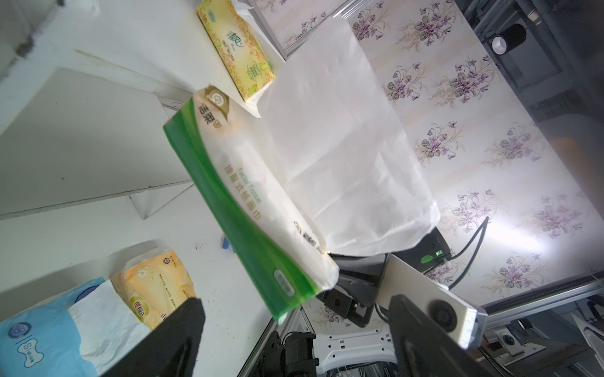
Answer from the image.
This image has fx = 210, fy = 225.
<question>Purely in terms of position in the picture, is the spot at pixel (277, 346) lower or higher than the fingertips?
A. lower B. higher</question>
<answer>A</answer>
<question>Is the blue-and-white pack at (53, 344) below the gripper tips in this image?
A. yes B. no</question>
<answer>A</answer>
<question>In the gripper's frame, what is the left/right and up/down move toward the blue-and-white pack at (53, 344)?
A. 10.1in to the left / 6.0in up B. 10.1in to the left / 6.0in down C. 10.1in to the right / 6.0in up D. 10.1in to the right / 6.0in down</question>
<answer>B</answer>
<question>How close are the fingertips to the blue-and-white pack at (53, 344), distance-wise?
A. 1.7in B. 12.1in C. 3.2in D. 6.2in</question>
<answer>B</answer>
